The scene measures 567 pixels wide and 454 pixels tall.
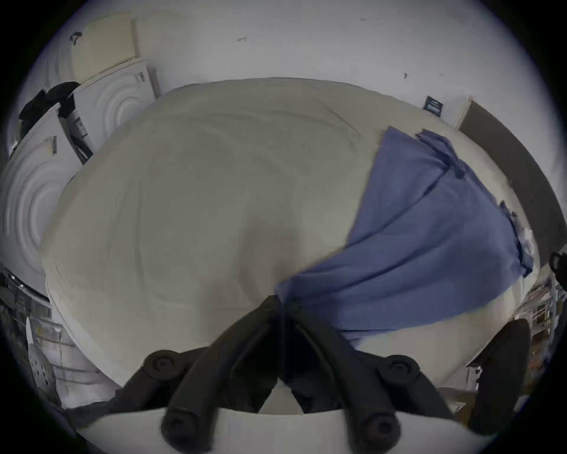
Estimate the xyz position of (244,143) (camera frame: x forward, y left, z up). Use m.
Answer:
(0.220, 0.058, 0.122)

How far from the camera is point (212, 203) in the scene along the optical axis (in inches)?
6.44

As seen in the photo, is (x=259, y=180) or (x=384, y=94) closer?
(x=259, y=180)

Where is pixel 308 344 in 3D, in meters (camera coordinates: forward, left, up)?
(0.065, -0.011, -0.054)

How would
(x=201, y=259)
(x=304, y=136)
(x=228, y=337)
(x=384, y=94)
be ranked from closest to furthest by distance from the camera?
(x=228, y=337) → (x=201, y=259) → (x=304, y=136) → (x=384, y=94)

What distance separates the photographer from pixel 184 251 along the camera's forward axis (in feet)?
0.447

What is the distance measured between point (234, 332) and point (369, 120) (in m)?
0.446

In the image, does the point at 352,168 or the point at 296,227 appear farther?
the point at 352,168

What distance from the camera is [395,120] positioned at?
1.146 feet

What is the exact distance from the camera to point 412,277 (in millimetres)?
134

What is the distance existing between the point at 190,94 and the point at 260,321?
83.1cm

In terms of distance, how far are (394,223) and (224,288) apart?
177mm

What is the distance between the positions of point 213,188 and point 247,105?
28.6 cm

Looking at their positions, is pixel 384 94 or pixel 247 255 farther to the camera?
pixel 384 94

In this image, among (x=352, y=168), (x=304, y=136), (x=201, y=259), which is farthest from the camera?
(x=304, y=136)

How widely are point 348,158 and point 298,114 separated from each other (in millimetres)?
164

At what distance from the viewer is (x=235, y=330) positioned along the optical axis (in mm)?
69

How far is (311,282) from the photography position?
132 mm

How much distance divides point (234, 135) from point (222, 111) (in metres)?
0.148

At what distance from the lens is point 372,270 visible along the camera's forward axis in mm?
137

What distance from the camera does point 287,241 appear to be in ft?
0.473

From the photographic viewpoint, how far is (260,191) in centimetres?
17.2

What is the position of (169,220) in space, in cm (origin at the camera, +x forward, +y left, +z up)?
(15.3, 12.2, 0.7)
